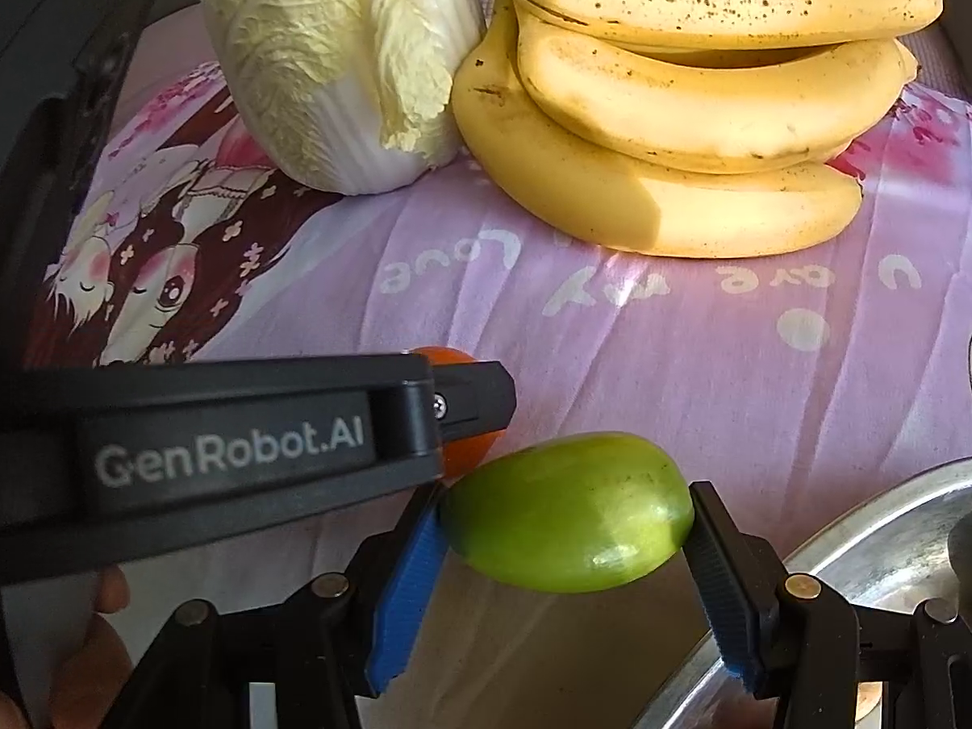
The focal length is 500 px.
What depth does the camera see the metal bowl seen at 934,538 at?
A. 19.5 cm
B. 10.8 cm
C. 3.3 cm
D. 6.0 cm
B.
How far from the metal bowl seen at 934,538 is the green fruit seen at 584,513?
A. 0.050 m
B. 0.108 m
B.
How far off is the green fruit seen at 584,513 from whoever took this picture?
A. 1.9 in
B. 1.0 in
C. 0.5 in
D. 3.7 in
D.
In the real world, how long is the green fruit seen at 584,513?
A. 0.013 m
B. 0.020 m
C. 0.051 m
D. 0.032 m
C.
